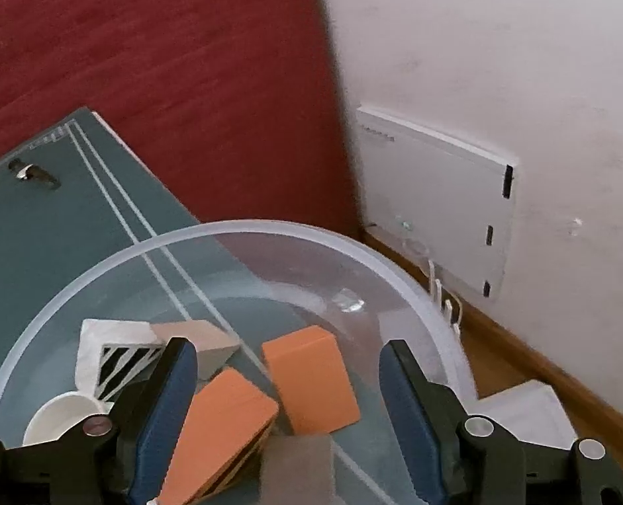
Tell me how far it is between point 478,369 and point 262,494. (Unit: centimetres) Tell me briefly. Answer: As the crow flies, point 478,369 to point 262,494 is 87.5cm.
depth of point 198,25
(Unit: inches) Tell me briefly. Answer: Point 198,25 appears at a camera distance of 24.9in.
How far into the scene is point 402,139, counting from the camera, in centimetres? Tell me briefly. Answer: The camera sees point 402,139 at a depth of 81.5cm.
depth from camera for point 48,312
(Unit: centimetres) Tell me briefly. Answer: In this image, the depth of point 48,312 is roughly 19.4cm.
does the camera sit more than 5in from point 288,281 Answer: Yes.
